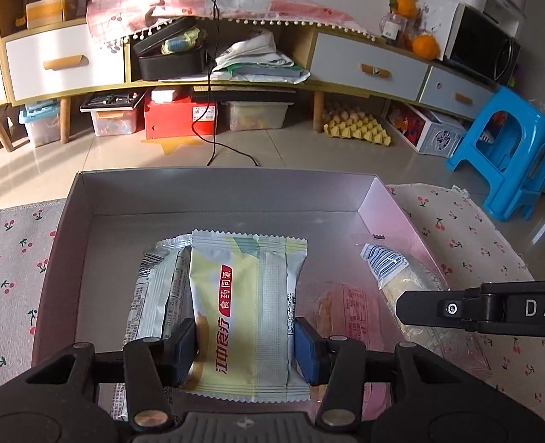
> The grey cardboard box @ <110, 205> and the surface at <326, 409>: which one is nearer to the camera?
surface at <326, 409>
> Quick one: depth of the blue plastic stool @ <507, 149>, in centimetres? Roughly is fine. Leave out the unit.
115
> I'd like to know which is nearer the camera: the long wooden cabinet @ <68, 68> or the silver packet @ <155, 294>.
silver packet
> Please determine whether the pink packet @ <345, 307> is closer to the camera than the tiled floor @ <268, 149>. True or false?
True
> Please report the distance between the lens and the surface at <295, 382>. In centimetres, please. Roughly is fine. Leave out the unit.
13
> Compute the depth of the surface at <167, 347> in camera coordinates. In centimetres, please. Roughly is fine. Leave out the unit.
10
